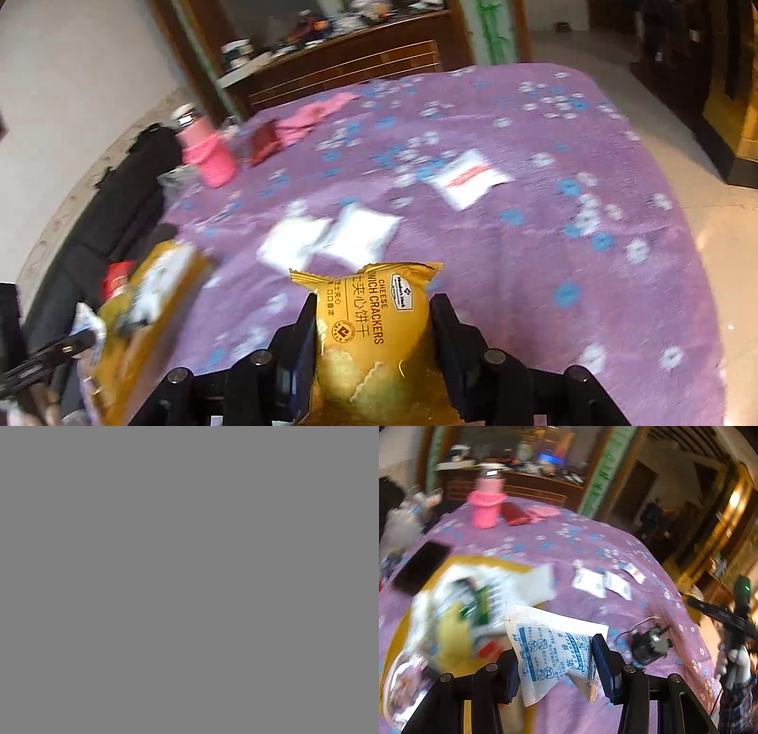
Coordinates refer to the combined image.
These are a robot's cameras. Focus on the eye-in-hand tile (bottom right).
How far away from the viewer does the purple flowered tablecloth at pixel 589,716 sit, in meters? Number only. 0.160
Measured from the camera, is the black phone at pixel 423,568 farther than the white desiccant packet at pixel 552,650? Yes
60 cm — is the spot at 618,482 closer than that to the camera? No
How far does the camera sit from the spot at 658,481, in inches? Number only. 149.8
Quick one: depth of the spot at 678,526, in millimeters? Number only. 2833
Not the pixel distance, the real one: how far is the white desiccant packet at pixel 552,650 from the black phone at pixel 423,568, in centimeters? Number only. 30.0
